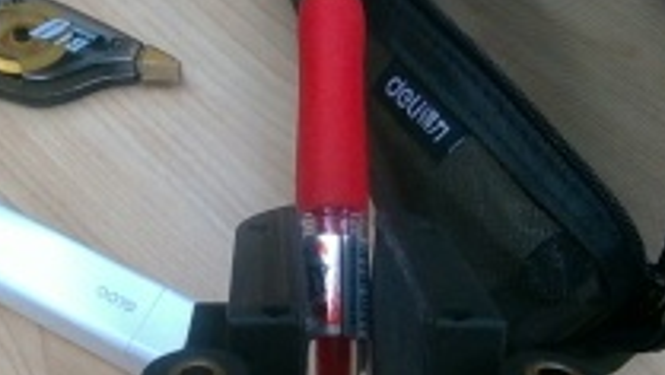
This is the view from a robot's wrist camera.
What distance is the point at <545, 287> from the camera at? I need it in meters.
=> 0.142
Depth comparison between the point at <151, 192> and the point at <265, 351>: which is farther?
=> point at <151, 192>
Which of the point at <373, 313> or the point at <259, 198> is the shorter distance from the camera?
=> point at <373, 313>
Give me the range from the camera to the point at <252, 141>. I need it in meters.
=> 0.222
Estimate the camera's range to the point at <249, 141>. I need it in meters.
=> 0.222
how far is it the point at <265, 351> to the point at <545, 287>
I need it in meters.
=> 0.082
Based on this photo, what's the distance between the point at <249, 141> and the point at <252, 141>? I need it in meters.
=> 0.001
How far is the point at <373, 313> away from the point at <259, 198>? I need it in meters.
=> 0.113
